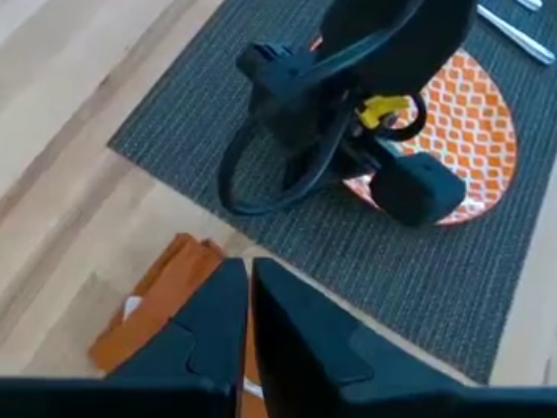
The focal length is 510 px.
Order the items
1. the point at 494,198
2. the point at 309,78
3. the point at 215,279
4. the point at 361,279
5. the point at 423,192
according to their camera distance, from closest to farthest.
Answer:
the point at 215,279, the point at 309,78, the point at 423,192, the point at 361,279, the point at 494,198

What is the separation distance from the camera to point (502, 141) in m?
0.519

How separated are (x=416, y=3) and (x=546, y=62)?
44.1 cm

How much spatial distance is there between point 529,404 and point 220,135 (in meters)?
0.408

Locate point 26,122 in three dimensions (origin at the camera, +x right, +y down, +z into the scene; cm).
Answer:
(-19.9, -6.8, 37.8)

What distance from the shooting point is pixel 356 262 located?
17.08 inches

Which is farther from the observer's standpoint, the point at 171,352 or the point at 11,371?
the point at 11,371

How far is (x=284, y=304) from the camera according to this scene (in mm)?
80

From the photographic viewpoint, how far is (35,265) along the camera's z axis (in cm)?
34.7

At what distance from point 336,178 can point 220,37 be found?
0.645ft

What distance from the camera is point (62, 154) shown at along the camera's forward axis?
1.247 feet

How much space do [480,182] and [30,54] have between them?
16.31 inches

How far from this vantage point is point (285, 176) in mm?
409

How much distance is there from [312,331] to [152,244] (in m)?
0.325

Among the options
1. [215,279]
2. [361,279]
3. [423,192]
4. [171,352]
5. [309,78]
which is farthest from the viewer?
[361,279]

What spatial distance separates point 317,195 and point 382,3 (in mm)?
217

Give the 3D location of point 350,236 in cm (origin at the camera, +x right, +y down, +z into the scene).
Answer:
(5.7, 2.3, 44.0)

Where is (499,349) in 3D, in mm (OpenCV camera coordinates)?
(177, 114, 450)

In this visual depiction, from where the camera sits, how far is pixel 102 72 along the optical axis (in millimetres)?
415

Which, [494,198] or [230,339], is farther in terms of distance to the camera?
[494,198]

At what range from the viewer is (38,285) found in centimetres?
34.3

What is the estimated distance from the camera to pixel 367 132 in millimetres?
343

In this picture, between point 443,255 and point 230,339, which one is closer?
point 230,339
